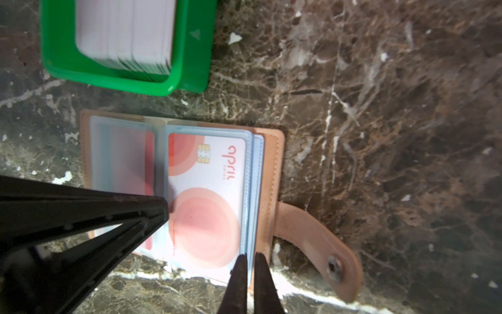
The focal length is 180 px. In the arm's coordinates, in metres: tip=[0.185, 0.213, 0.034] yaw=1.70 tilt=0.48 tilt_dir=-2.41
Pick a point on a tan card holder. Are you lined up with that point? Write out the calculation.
Tan card holder: at (285, 221)
Going straight down, the gripper lands at: (257, 245)
Error right in the image ≈ 0.016 m
Error up in the image ≈ 0.015 m
Image right, in the arm's axes = (cos(yaw), sin(yaw)) = (cos(1.70), sin(1.70)) = (-0.129, 0.992)
Image up, in the arm's axes = (-sin(yaw), cos(yaw)) = (-0.992, -0.129)
Move = error right × image right + error up × image up = 0.016 × (-0.129, 0.992) + 0.015 × (-0.992, -0.129) = (-0.017, 0.014) m
New position = tip + move = (0.185, 0.213) + (-0.017, 0.014) = (0.168, 0.227) m
Length of the move = √((-0.017)² + 0.014²) = 0.022 m
Lined up (within 0.02 m)? 0.022 ≥ 0.02, so no
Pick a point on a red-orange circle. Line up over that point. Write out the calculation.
Red-orange circle: at (204, 228)
Going straight down, the gripper lands at: (257, 245)
Error right in the image ≈ -0.035 m
Error up in the image ≈ 0.007 m
Image right, in the arm's axes = (cos(yaw), sin(yaw)) = (cos(1.70), sin(1.70)) = (-0.129, 0.992)
Image up, in the arm's axes = (-sin(yaw), cos(yaw)) = (-0.992, -0.129)
Move = error right × image right + error up × image up = -0.035 × (-0.129, 0.992) + 0.007 × (-0.992, -0.129) = (-0.002, -0.036) m
New position = tip + move = (0.185, 0.213) + (-0.002, -0.036) = (0.183, 0.177) m
Length of the move = √((-0.002)² + (-0.036)²) = 0.036 m
Lined up before moving (within 0.02 m)? 0.036 ≥ 0.02, so no
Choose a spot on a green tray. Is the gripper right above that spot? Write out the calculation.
Green tray: at (67, 64)
Going straight down, the gripper lands at: (257, 245)
Error right in the image ≈ -0.105 m
Error up in the image ≈ 0.101 m
Image right, in the arm's axes = (cos(yaw), sin(yaw)) = (cos(1.70), sin(1.70)) = (-0.129, 0.992)
Image up, in the arm's axes = (-sin(yaw), cos(yaw)) = (-0.992, -0.129)
Move = error right × image right + error up × image up = -0.105 × (-0.129, 0.992) + 0.101 × (-0.992, -0.129) = (-0.087, -0.117) m
New position = tip + move = (0.185, 0.213) + (-0.087, -0.117) = (0.098, 0.096) m
Length of the move = √((-0.087)² + (-0.117)²) = 0.146 m
Lined up (within 0.02 m)? 0.146 ≥ 0.02, so no
